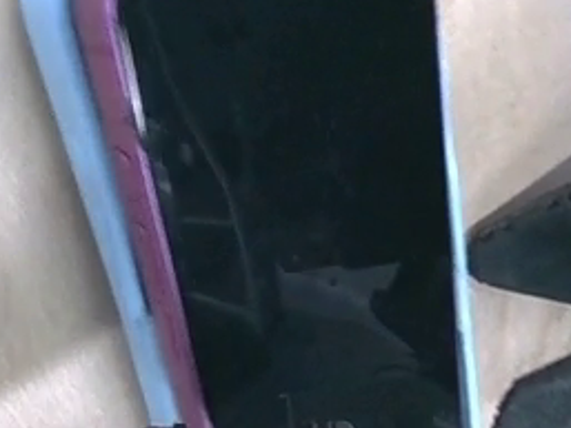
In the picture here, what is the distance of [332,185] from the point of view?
0.172 m

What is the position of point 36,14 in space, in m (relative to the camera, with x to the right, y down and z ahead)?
(-0.036, -0.029, 0.141)

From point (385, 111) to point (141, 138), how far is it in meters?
0.052

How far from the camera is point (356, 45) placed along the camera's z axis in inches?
6.54

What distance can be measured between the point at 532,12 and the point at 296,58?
0.271 feet

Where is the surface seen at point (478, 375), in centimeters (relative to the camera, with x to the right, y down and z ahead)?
(4.9, 4.1, 23.9)

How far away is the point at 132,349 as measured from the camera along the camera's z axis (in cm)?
16.8

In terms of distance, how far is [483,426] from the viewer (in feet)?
0.803

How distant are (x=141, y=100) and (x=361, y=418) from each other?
0.087m

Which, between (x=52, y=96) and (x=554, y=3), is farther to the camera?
(x=554, y=3)

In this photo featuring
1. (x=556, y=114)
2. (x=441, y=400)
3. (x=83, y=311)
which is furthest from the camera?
(x=556, y=114)

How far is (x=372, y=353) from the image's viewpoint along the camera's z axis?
0.192 meters

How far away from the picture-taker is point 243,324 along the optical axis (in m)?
0.166

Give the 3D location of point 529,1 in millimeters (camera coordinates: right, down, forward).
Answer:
(55, -48, 217)

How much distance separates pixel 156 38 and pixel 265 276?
0.156ft

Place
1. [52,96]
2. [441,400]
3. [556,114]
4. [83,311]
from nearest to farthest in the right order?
[52,96], [83,311], [441,400], [556,114]

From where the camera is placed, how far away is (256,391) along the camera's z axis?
0.172 meters

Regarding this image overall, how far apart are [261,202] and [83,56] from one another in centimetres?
4.1

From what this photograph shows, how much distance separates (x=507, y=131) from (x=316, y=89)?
0.076 meters

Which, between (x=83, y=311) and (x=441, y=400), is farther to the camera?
(x=441, y=400)

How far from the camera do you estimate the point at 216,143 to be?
0.153 meters

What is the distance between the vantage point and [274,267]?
0.168 m

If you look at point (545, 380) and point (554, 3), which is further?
point (554, 3)
